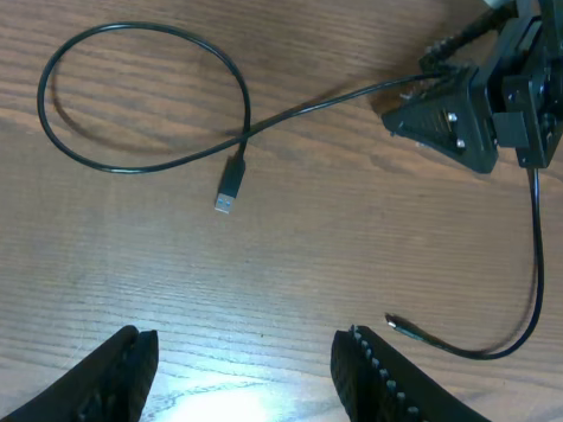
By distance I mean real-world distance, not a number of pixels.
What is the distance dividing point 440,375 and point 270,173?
0.226 meters

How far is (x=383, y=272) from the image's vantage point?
332mm

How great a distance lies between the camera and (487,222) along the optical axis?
35.0 cm

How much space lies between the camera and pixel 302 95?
320 mm

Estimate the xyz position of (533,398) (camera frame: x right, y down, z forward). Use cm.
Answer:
(22.2, 16.6, 35.7)

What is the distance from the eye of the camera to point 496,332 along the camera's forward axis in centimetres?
35.1

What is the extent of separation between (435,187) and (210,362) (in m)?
0.238

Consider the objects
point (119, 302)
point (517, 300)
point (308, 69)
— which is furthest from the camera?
point (517, 300)

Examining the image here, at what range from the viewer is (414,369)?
2.94 inches

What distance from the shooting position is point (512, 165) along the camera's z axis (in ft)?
1.167

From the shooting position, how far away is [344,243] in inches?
12.81

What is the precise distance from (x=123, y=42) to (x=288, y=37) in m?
0.133

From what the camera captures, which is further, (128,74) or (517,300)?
(517,300)

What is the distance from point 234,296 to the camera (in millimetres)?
307

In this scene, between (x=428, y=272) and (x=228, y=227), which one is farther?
(x=428, y=272)

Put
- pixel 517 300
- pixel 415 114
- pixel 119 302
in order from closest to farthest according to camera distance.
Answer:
pixel 415 114 < pixel 119 302 < pixel 517 300

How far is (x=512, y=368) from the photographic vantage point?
0.354 m

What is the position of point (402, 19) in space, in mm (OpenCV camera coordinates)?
(102, -164, 338)

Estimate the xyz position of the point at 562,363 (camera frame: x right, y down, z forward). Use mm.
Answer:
(249, 136, 363)

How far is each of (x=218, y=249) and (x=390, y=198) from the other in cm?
15.0

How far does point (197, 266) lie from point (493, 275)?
256 millimetres

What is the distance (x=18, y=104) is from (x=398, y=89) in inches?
12.09

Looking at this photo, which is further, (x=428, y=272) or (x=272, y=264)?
(x=428, y=272)
